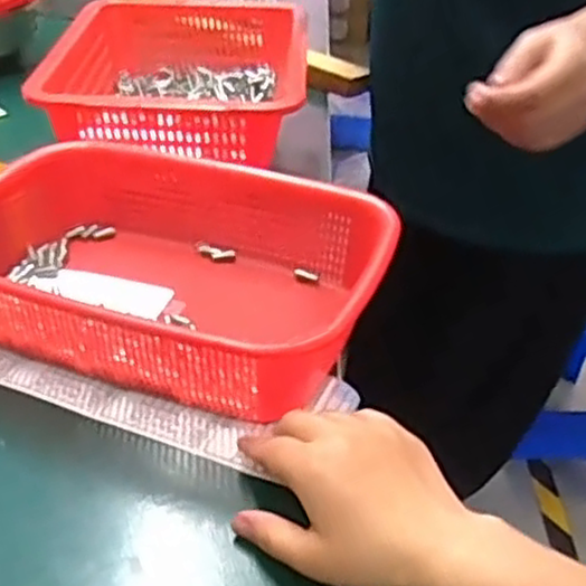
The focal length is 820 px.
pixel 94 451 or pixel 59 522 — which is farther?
pixel 94 451

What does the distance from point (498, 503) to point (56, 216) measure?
974mm

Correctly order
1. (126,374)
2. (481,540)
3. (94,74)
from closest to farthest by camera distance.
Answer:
(481,540)
(126,374)
(94,74)

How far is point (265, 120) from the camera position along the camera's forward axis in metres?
0.69

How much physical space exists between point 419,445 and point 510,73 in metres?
0.28

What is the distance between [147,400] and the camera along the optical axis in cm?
50.2

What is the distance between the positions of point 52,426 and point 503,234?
0.59 meters

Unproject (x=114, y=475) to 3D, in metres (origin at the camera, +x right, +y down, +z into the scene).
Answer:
(-0.102, 0.104, 0.453)

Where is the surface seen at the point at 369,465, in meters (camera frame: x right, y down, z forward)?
(0.037, 0.083, 0.390)

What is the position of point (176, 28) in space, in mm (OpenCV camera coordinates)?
(-138, -305, 993)

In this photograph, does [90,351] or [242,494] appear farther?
[90,351]

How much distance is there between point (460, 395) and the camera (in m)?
1.03

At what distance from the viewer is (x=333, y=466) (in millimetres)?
390

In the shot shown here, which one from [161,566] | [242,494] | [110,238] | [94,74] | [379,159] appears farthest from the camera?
[379,159]

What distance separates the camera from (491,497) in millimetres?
1343

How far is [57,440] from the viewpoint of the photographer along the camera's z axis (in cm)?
47.2

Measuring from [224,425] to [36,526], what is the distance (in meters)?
0.13

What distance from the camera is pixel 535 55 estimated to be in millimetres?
578

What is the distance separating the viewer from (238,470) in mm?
465

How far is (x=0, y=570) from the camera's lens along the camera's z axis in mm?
394

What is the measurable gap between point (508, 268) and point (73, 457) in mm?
621

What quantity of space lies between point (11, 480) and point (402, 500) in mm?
221

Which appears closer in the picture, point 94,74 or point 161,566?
point 161,566
